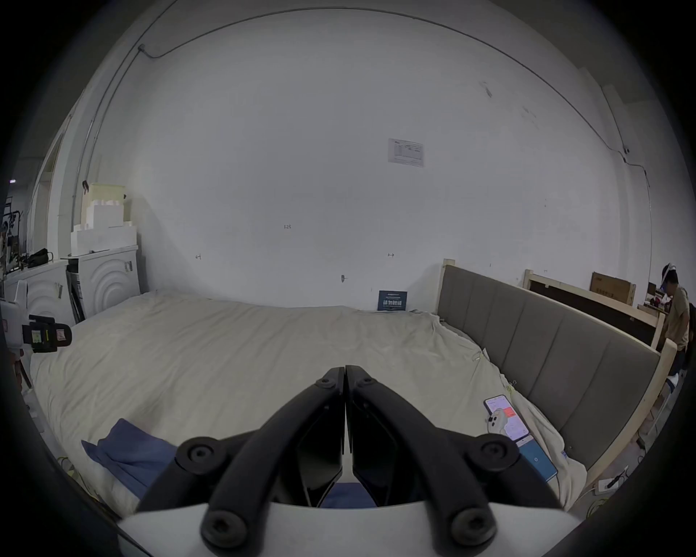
Tell me the distance from the camera to the point at <377, 164>. Measure in inches.
42.5
Which of these is closer to the viewer: the point at <472, 157> or the point at <277, 342>?
point at <277, 342>
So how far away from us is the point at <224, 426> in this picture? Measure in inches.
13.3
So how far away from us is the point at <444, 148> in this picture? Measure in inches.
41.5
Say the depth of the point at <382, 187>. Measure in inches.
43.7
